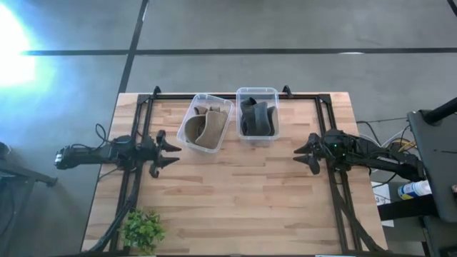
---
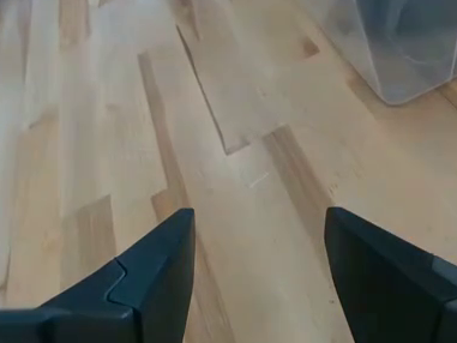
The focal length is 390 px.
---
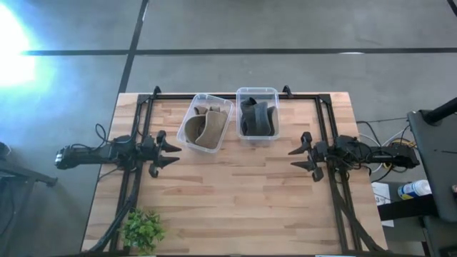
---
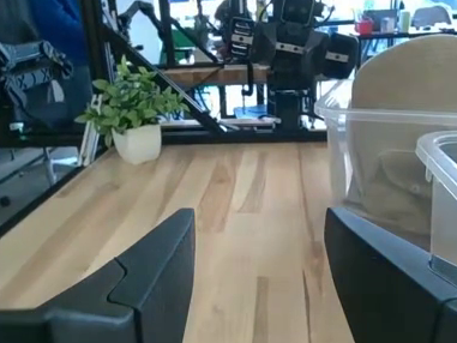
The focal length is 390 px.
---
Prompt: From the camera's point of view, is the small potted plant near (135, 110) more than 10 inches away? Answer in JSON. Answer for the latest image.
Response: {"value": true}

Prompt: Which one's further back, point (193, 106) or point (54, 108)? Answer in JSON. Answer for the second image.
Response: {"value": "point (54, 108)"}

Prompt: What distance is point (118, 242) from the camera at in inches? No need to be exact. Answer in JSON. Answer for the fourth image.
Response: {"value_in": 18}

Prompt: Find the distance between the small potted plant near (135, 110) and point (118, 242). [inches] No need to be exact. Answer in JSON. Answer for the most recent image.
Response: {"value_in": 10}

